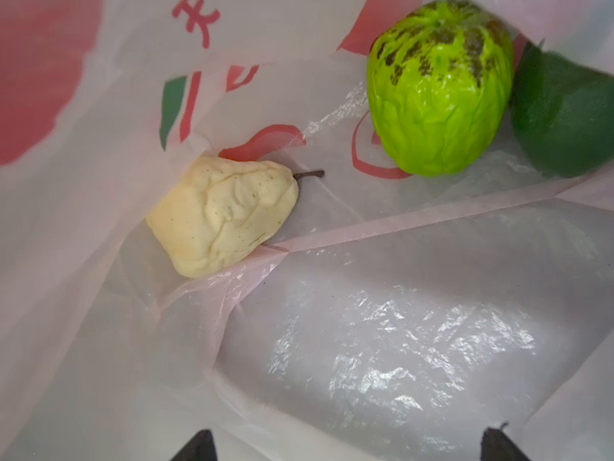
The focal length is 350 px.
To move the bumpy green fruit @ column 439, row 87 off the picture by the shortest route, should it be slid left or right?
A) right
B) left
A) right

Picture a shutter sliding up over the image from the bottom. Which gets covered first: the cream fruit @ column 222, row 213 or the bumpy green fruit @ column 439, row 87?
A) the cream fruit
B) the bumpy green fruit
A) the cream fruit

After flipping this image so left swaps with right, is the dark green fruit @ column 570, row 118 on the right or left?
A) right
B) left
B) left

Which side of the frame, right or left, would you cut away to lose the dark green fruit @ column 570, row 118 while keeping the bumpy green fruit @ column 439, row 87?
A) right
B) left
A) right

